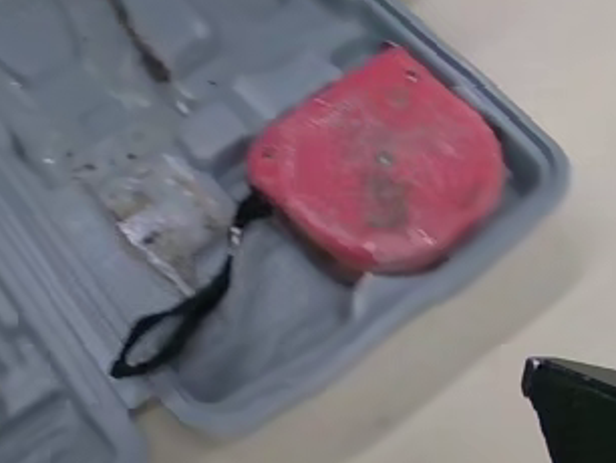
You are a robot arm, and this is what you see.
Q1. From the camera's point of view, is the point at (327, 1) or the point at (298, 166) farther away?
A1. the point at (327, 1)

Q2. Length of the straight line joining the point at (443, 302) and the point at (59, 186), in mm?
A2. 112 millimeters

Q3. Tell me the distance from the viewpoint to the point at (156, 198). Report lengths in mm.
A3. 221 millimeters

Q4. Distance from the point at (327, 1) to the point at (385, 3), in mm?
A4. 19 millimeters

Q5. How far is the point at (385, 3) from where the picture was taken, in mm?
A5. 247 millimeters

Q6. Pick the nearer of the point at (143, 349) and the point at (443, 302).
A6. the point at (143, 349)

